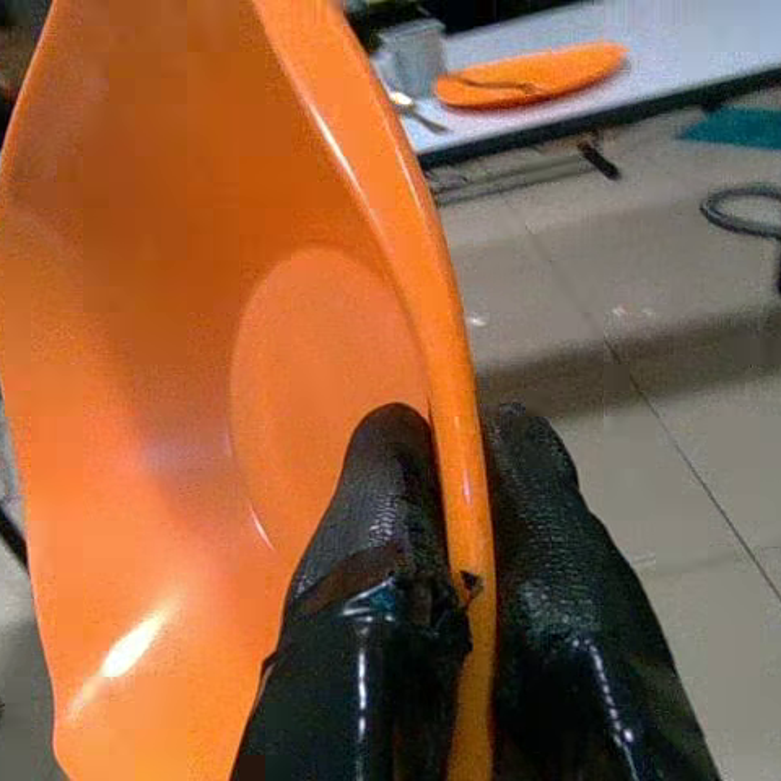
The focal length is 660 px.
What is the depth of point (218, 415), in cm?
18.4
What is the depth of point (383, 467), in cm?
7.2
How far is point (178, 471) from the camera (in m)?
0.19
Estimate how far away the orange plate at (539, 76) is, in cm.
74.8
